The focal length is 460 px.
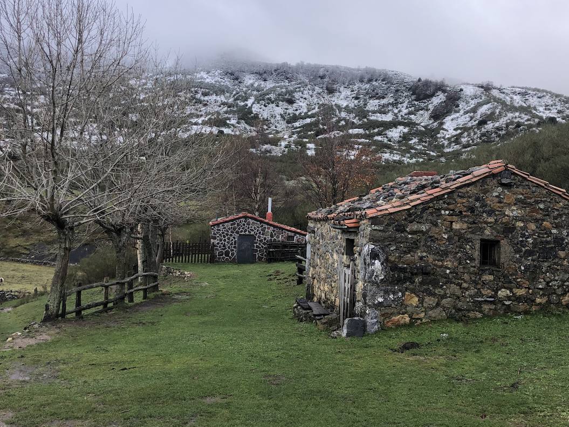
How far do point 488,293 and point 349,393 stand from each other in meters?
4.90

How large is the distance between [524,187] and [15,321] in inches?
643

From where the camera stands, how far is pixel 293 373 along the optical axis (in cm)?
793

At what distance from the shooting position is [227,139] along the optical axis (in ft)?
84.5

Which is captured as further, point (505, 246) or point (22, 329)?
point (22, 329)

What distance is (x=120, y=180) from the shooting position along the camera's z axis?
45.2 ft

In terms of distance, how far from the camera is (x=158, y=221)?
18.1 m

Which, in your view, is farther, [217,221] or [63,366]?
[217,221]

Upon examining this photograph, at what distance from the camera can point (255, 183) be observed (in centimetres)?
3860

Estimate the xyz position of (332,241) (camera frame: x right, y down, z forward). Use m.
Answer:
(1.34, 0.78, 12.72)

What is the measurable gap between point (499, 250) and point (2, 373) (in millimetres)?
10236

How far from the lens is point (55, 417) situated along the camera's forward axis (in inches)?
251

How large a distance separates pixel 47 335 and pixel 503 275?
11.0m

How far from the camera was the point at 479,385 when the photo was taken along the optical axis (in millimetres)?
6945

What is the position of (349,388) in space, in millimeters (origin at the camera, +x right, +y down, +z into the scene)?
(1003, 2664, 7089)

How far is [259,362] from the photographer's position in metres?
8.71

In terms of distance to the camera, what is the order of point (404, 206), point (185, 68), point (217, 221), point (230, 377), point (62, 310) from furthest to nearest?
point (217, 221), point (185, 68), point (62, 310), point (404, 206), point (230, 377)

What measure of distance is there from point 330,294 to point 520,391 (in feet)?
21.2

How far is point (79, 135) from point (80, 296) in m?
4.62

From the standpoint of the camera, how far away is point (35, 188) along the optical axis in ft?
38.2

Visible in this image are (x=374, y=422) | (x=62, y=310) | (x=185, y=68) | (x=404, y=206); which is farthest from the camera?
(x=185, y=68)

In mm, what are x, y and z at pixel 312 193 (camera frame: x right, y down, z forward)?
(2030, -1471, 32695)

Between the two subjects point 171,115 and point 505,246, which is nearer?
point 505,246
